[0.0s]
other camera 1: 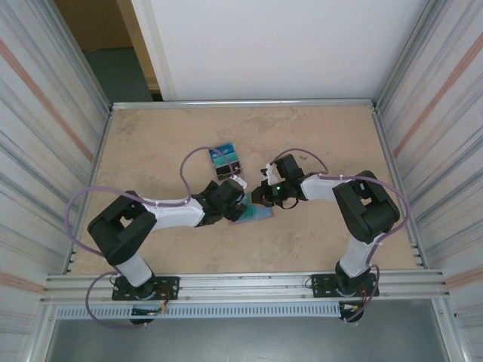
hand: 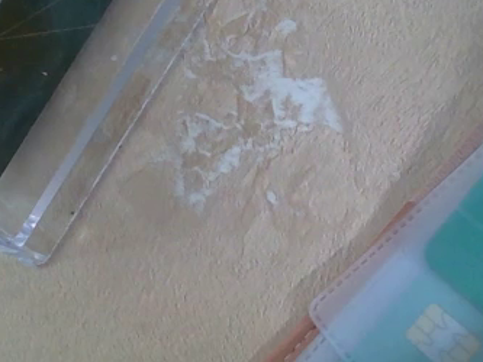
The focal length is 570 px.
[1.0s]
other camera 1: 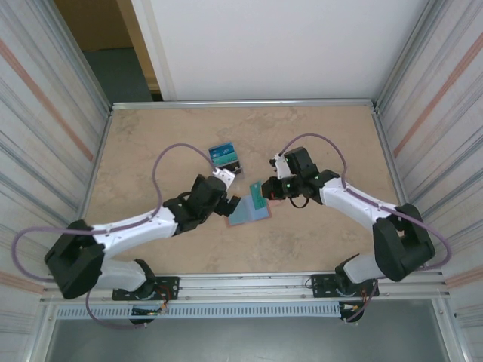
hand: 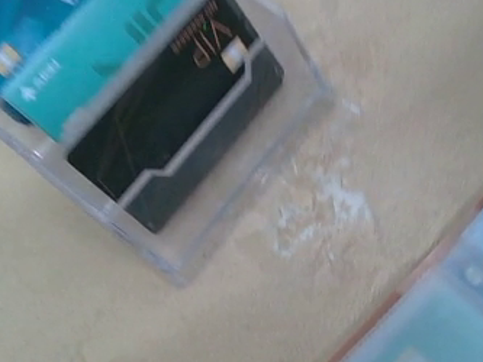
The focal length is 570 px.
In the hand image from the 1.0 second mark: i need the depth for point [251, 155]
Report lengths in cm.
24.4
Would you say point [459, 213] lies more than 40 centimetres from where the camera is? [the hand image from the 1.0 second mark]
no
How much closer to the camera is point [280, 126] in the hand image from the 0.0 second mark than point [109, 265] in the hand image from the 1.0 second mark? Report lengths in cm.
11.1
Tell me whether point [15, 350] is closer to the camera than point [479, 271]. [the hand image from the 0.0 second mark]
no
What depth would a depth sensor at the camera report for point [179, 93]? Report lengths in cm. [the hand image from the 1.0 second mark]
21.6
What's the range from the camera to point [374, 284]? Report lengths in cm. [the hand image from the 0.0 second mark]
11.2
